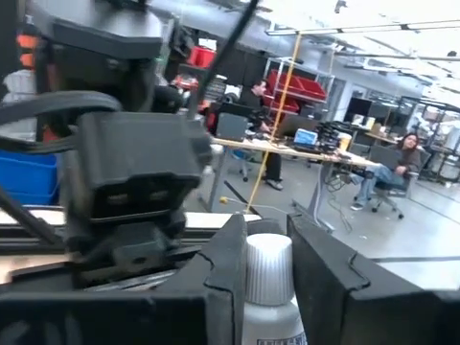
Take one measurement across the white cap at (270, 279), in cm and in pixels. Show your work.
True span ≈ 2.2 cm
Edges: (270, 234), (270, 305)
Span in the image = 305 − 234 = 71 px
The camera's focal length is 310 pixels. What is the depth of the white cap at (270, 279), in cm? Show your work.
Depth = focal length × true span ÷ span in the image = 310 × 2.2 ÷ 71 = 9.6 cm
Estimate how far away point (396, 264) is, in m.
2.788
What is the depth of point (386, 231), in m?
3.495
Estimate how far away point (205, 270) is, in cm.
6.5
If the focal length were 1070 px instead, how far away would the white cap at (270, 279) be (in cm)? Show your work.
Depth = focal length × true span ÷ span in the image = 1070 × 2.2 ÷ 71 = 33.2 cm
